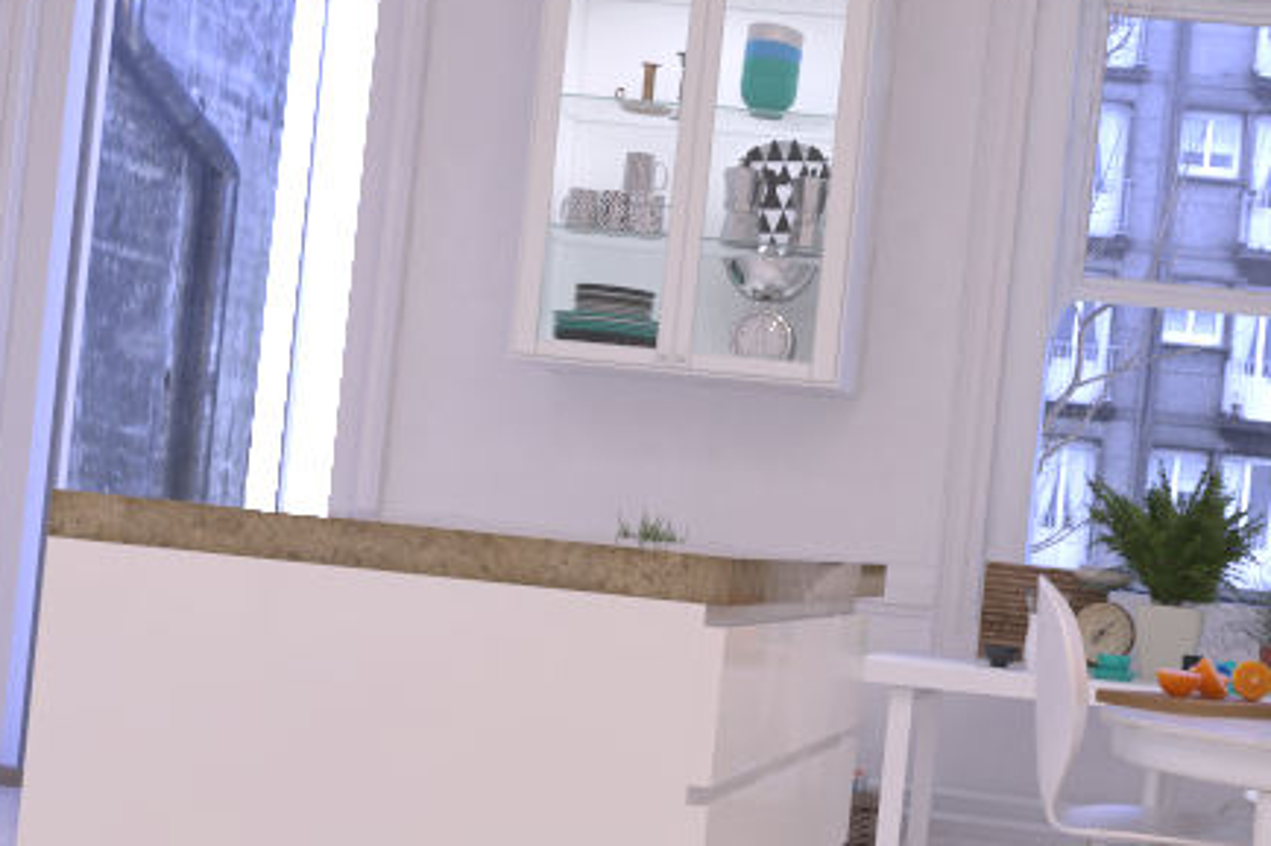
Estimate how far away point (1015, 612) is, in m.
6.298
